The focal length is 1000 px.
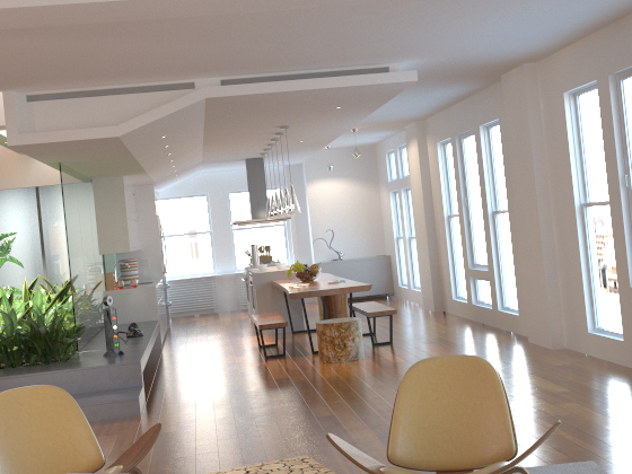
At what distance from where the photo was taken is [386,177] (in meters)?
17.2

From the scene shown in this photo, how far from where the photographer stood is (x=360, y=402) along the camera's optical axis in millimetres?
7709

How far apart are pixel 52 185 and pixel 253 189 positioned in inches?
130

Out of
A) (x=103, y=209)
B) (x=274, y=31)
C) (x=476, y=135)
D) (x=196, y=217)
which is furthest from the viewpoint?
(x=196, y=217)

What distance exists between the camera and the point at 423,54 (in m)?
8.26

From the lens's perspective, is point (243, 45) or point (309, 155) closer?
point (243, 45)

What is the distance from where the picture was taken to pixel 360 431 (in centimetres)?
664

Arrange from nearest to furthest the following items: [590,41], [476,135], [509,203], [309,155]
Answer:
1. [590,41]
2. [509,203]
3. [476,135]
4. [309,155]

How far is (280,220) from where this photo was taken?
15402mm

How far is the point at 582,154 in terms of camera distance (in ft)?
28.7

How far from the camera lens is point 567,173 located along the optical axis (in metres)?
8.89

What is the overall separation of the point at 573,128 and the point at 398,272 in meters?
8.50

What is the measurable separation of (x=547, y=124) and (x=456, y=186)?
3504mm

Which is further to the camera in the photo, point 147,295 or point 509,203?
point 147,295

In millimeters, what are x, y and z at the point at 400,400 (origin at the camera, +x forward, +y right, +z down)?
(4447, 373, 721)

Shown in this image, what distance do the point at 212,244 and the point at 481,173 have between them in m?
7.74

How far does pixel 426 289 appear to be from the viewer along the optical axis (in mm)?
14487

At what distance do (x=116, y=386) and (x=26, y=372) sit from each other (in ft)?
2.57

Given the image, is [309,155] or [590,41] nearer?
[590,41]

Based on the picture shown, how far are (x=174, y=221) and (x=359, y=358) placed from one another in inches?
347

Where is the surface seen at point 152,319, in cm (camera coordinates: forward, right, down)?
(1300, -210, 107)

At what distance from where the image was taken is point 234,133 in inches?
452

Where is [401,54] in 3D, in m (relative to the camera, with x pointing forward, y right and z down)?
(8.15, 0.70, -1.49)
